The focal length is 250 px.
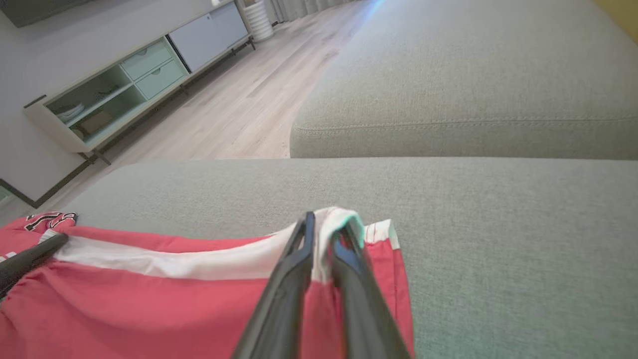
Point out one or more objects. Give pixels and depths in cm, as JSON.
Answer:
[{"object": "low cabinet", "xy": [124, 85], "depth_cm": 174.2}]

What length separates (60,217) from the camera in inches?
15.82

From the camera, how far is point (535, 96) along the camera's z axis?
29.6 centimetres

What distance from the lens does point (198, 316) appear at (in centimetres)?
14.5

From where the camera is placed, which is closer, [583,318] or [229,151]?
[583,318]

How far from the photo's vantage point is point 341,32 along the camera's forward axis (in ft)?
6.95

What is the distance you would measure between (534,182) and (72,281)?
38.3cm

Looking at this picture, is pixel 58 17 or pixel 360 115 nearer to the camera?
pixel 360 115

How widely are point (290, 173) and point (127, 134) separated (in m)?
2.39

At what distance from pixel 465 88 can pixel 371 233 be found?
0.29 meters

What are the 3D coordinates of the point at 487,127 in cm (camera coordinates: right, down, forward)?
(21.8, -9.3, 31.3)

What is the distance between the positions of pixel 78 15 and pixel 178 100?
0.85 metres

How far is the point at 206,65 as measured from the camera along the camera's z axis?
220.5cm

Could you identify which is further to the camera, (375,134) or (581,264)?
(375,134)

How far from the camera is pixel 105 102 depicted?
5.418ft

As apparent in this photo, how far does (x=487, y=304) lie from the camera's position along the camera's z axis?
0.14 metres

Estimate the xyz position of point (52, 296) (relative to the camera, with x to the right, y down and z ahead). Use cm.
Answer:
(-21.2, 7.7, 18.3)

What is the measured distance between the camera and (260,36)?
286.9 centimetres
